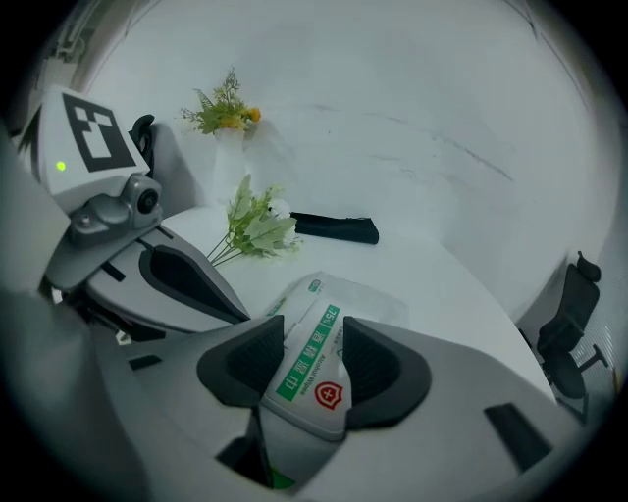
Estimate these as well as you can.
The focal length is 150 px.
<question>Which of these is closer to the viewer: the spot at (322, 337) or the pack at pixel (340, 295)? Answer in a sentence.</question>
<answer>In the comparison between the spot at (322, 337) and the pack at pixel (340, 295), the closer to the camera is the spot at (322, 337).</answer>
